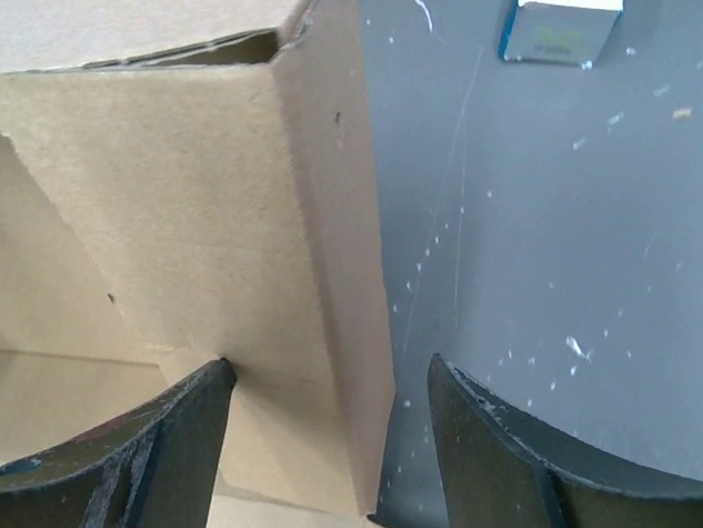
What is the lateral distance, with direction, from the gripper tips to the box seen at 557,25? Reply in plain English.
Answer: Best guess: 11.1 centimetres right.
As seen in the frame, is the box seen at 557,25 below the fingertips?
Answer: No.
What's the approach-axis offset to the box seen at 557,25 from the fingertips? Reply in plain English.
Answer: Still 18.2 centimetres.
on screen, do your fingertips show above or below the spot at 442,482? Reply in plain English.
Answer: In the picture, the fingertips are above the spot at 442,482.
